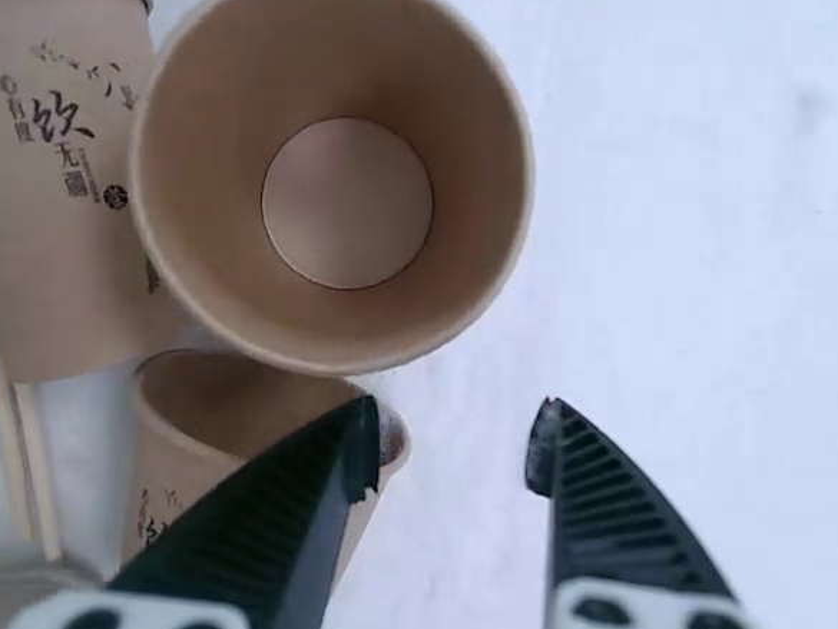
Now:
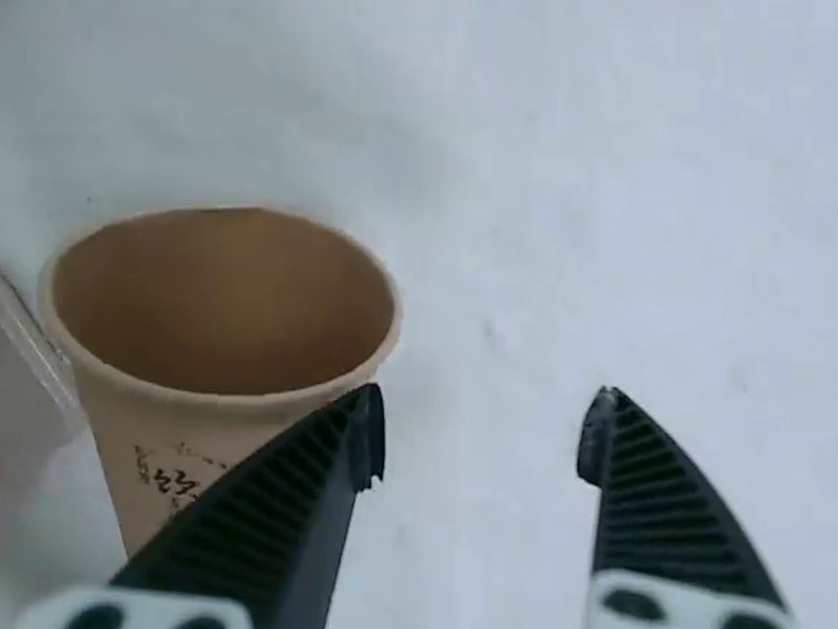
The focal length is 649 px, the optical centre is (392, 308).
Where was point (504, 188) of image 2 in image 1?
[500, 503]
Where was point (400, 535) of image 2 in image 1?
out of view
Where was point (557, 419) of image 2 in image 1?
out of view
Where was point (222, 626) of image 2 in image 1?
on the gripper
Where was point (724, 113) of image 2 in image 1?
[650, 459]
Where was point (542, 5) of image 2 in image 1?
[527, 384]
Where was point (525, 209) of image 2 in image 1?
[514, 520]
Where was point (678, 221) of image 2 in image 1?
hidden
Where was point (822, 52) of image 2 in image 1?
[711, 423]
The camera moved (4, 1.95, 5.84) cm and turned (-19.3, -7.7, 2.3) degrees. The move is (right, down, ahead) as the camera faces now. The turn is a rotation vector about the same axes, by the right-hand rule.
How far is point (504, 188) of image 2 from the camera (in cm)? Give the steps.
In image 1: (500, 503)
Lens distortion: small
Corrected for the turn = (500, 503) rotated by (19.3, 7.7, -2.3) degrees = (590, 275)
Shift in y = 275 - 188 = 87 px
Pixels from centre = 275 - 308 = -33 px
Depth = (focal length × move down - pixels from centre × move ahead) / shift = (649 × 1.95 - (-33) × 5.84) / 87 = (1265.55 - (-192.72)) / 87 = 1458.27 / 87 = 16.8 cm
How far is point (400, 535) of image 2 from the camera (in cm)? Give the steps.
In image 1: out of view, so can't triangulate
Depth ≈ 23.4 cm
